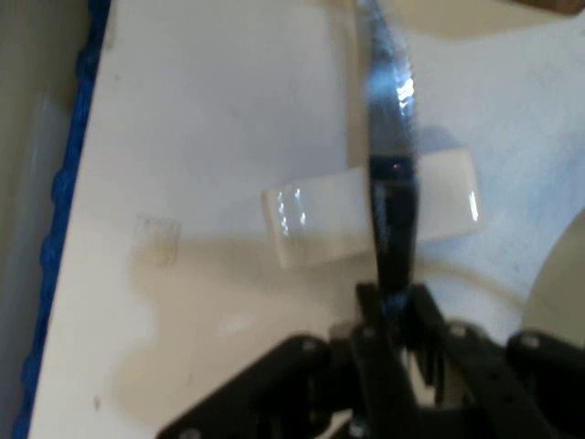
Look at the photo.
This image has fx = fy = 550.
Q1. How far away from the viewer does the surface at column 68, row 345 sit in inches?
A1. 8.7

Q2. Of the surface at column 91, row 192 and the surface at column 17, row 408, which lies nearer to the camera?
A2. surface at column 91, row 192

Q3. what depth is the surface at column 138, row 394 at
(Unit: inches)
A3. 8.6

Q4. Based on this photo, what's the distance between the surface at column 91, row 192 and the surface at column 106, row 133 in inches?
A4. 1.0

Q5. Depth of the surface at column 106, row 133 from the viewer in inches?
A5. 8.7

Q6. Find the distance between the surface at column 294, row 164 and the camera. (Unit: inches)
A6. 8.3

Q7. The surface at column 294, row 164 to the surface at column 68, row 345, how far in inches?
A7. 4.5

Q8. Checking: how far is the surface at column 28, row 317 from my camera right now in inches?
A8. 21.3

